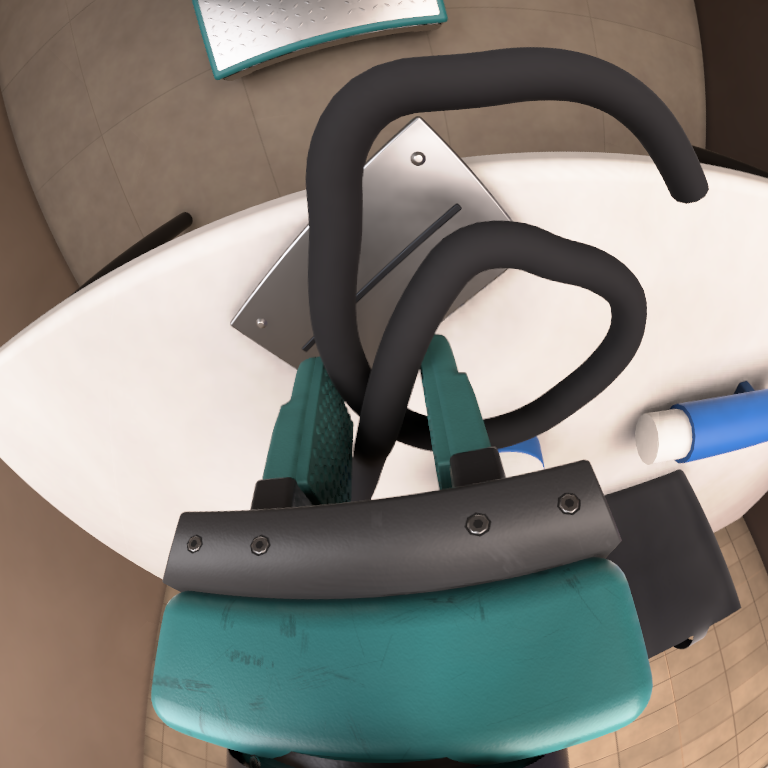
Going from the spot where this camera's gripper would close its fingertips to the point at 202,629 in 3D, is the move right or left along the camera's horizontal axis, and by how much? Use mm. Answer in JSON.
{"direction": "left", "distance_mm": 34}

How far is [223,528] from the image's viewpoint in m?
0.068

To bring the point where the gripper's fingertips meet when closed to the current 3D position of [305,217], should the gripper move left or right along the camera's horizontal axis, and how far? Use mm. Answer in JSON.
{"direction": "left", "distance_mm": 38}

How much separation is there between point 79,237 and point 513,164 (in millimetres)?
1427

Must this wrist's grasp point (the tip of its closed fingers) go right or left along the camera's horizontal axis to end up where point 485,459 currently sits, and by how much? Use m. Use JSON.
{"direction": "right", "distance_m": 0.023}

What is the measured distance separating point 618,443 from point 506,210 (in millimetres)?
270

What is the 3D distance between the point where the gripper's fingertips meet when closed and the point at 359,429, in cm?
2.4

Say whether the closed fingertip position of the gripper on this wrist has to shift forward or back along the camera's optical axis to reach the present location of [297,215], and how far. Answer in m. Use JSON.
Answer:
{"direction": "forward", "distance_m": 0.026}

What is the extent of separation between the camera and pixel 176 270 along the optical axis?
169mm

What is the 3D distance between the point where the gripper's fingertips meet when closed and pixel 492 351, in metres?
0.113

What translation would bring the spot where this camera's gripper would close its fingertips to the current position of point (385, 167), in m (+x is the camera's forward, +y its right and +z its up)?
(0.004, 0.002, 0.097)

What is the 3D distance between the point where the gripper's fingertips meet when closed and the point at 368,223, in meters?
0.080

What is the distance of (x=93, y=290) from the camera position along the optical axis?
0.176m

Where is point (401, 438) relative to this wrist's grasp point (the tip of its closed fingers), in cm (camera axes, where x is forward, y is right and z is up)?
(0.2, 0.8, -2.0)

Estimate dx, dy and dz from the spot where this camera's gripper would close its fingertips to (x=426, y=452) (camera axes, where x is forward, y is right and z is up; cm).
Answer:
(15.4, 3.6, -5.6)

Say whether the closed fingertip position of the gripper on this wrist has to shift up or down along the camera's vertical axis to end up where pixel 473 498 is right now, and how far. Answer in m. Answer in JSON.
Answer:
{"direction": "down", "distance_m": 0.021}

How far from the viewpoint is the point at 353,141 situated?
0.063 meters

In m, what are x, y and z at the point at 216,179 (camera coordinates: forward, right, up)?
(0.820, -0.487, 0.595)

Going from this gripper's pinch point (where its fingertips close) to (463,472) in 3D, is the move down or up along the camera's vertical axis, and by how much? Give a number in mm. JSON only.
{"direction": "down", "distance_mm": 19}

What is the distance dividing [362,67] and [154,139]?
63.0 centimetres
